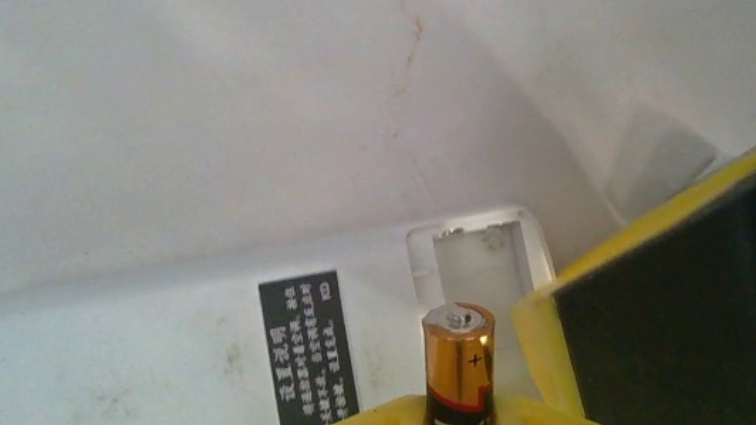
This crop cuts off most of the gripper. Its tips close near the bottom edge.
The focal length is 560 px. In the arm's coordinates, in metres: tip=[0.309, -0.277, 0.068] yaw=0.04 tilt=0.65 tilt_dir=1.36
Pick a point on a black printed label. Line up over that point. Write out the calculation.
Black printed label: pixel (303, 309)
Where the gripper would land: (460, 423)
Error right in the image ≈ -0.029 m
Error up in the image ≈ 0.019 m
Image right, in the arm's axes = (cos(yaw), sin(yaw)) = (cos(0.04), sin(0.04)) = (0.999, 0.040)
Image up, in the arm's axes = (-sin(yaw), cos(yaw)) = (-0.040, 0.999)
Move = error right × image right + error up × image up = -0.029 × (0.999, 0.040) + 0.019 × (-0.040, 0.999) = (-0.030, 0.018) m
Target = tip + move = (0.309, -0.277) + (-0.030, 0.018) = (0.279, -0.259) m
Distance to move = √((-0.030)² + 0.018²) = 0.035 m
Lined up to begin with (within 0.02 m)? 0.035 ≥ 0.02, so no
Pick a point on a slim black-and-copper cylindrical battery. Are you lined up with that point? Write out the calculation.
Slim black-and-copper cylindrical battery: pixel (458, 330)
Where the gripper would land: (460, 423)
Error right in the image ≈ -0.003 m
Error up in the image ≈ 0.016 m
Image right, in the arm's axes = (cos(yaw), sin(yaw)) = (cos(0.04), sin(0.04)) = (0.999, 0.040)
Image up, in the arm's axes = (-sin(yaw), cos(yaw)) = (-0.040, 0.999)
Move = error right × image right + error up × image up = -0.003 × (0.999, 0.040) + 0.016 × (-0.040, 0.999) = (-0.004, 0.016) m
Target = tip + move = (0.309, -0.277) + (-0.004, 0.016) = (0.305, -0.261) m
Distance to move = √((-0.004)² + 0.016²) = 0.016 m
Lined up (within 0.02 m)? 0.016 < 0.02, so yes
